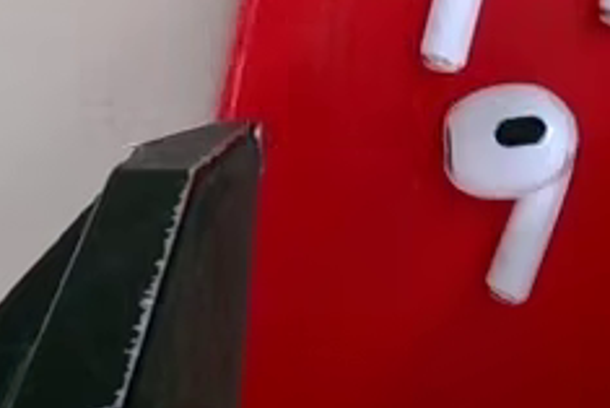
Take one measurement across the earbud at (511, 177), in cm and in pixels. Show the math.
True size ≈ 3.1 cm
Edges: (511, 84), (511, 302)
Apparent size = 302 − 84 = 218 px
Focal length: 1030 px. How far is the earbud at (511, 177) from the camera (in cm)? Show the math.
Distance = focal length × true size / apparent size = 1030 × 3.1 / 218 = 14.6 cm
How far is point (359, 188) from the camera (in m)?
0.143
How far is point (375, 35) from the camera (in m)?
0.139
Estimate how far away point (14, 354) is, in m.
0.066
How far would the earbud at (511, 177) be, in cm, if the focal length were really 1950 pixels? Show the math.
Distance = focal length × true size / apparent size = 1950 × 3.1 / 218 = 27.7 cm
